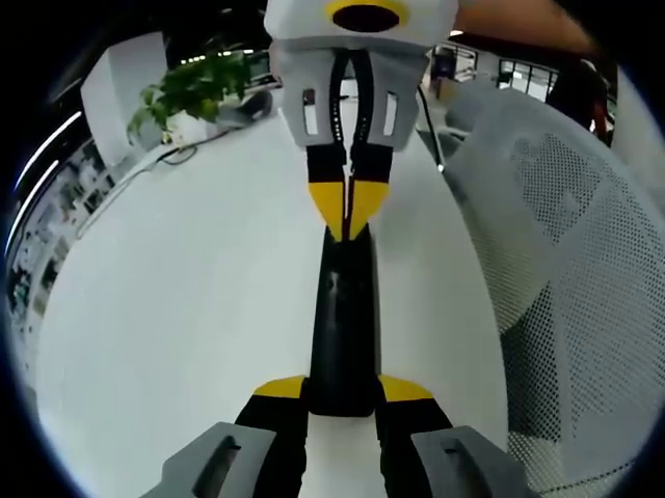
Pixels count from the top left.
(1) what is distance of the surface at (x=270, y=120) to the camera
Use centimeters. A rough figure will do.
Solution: 47 cm
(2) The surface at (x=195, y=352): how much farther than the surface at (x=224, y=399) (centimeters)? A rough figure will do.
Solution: 2 cm
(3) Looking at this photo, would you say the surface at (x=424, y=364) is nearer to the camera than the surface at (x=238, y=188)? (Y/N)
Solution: Y
